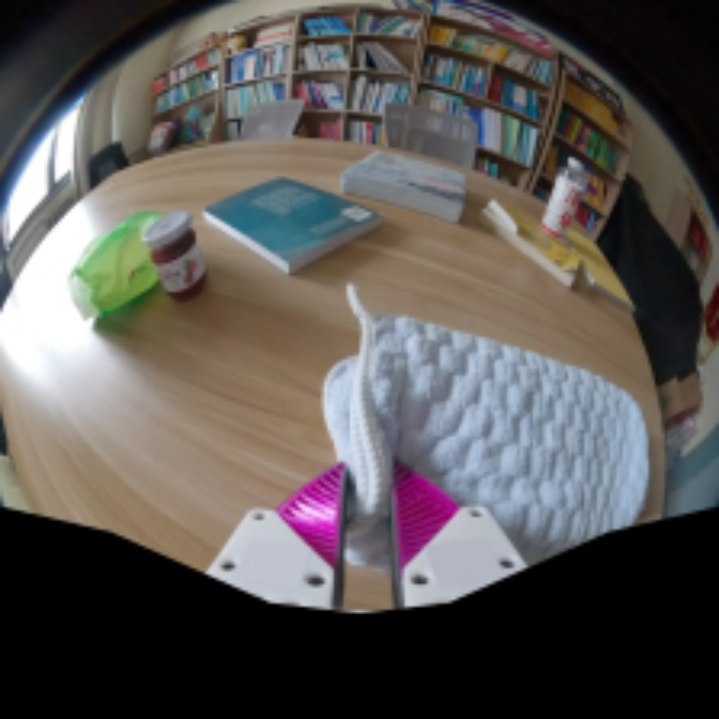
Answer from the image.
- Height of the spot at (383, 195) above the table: 0.016 m
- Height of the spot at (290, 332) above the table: 0.000 m
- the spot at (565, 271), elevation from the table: 0.021 m
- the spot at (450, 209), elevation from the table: 0.025 m
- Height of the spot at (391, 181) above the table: 0.042 m
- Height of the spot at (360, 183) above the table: 0.028 m
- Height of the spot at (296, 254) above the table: 0.018 m
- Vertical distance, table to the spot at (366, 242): 0.000 m
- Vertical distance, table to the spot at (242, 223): 0.019 m
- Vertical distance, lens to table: 0.204 m
